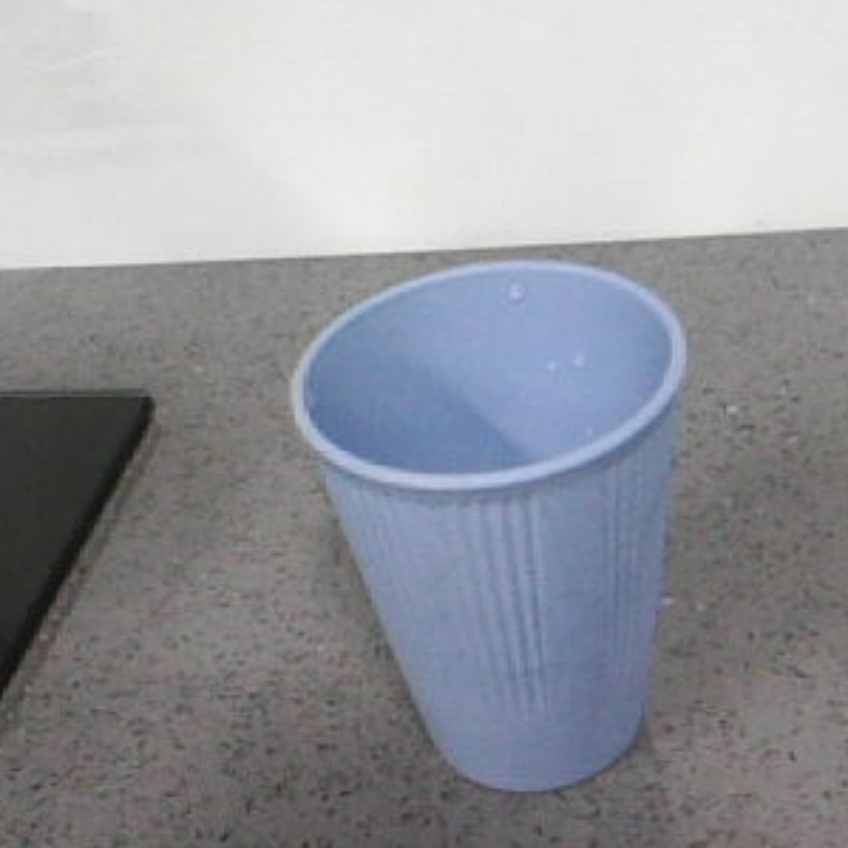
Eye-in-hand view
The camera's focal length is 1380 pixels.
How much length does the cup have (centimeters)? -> roughly 11.8 centimeters
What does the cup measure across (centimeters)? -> roughly 7.0 centimeters
